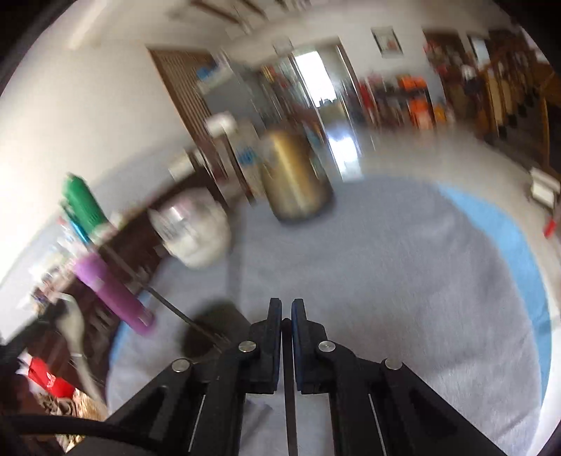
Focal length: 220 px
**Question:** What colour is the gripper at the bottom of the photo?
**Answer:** Black.

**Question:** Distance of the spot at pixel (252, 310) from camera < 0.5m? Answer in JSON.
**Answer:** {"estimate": true}

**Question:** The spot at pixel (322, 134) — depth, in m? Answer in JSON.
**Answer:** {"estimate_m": 3.85}

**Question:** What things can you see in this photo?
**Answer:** There is a table with a grey top, a shiny gold-coloured container, a clear container, a purple item, a green bottle-like item and a black gripper.

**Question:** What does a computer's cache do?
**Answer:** A cache keeps recently or often used data close at hand so it can be reached faster.

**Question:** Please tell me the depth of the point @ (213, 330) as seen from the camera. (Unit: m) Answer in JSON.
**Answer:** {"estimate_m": 0.21}

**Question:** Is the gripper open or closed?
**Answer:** The gripper looks closed, with its fingers nearly together.

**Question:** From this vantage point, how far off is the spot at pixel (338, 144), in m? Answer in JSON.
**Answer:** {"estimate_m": 3.24}

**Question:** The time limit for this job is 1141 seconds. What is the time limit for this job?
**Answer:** The time limit is 1141 seconds.

